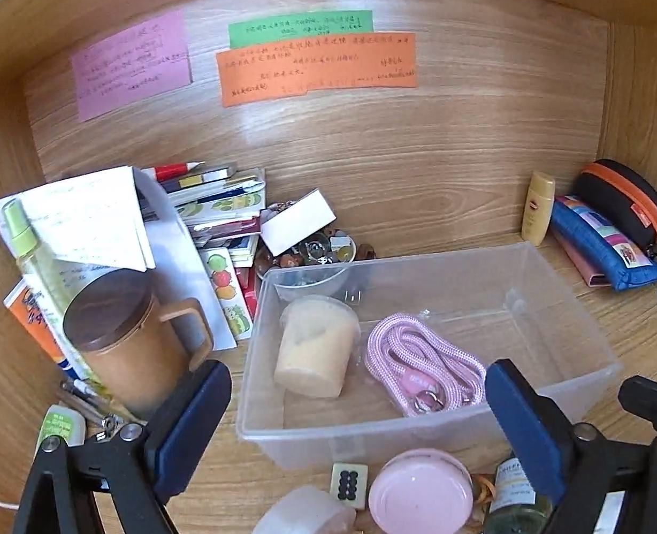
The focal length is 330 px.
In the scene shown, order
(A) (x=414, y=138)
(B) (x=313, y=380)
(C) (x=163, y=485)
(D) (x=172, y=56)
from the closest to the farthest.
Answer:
(C) (x=163, y=485)
(B) (x=313, y=380)
(D) (x=172, y=56)
(A) (x=414, y=138)

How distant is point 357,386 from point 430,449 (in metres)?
0.11

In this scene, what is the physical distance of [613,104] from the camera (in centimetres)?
29.9

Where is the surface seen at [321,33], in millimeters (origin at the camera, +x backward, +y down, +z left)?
(-270, -234, 12)

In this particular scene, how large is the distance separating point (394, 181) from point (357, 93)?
11.3cm

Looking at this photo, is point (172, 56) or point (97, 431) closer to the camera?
point (97, 431)

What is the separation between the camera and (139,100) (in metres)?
0.28

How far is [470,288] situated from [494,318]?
0.142ft

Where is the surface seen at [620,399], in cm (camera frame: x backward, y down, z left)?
(-9.2, 5.9, -12.7)

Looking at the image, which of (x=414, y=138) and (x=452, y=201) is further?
(x=452, y=201)

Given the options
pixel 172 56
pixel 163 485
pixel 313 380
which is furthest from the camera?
pixel 172 56

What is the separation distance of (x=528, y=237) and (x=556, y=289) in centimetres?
20.0

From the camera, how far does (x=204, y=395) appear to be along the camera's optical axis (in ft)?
0.29

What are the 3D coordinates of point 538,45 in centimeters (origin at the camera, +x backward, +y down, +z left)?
(-28.0, -28.4, -25.6)

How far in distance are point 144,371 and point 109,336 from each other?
0.148 feet

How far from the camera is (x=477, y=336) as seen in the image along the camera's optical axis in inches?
11.47

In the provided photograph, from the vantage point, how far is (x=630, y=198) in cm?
27.0

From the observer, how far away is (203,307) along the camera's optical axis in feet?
0.94

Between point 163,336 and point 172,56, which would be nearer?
point 163,336

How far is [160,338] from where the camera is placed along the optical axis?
23.3cm

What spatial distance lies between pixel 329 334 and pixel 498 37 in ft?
1.24

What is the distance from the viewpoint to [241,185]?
0.29 metres

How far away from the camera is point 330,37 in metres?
0.27
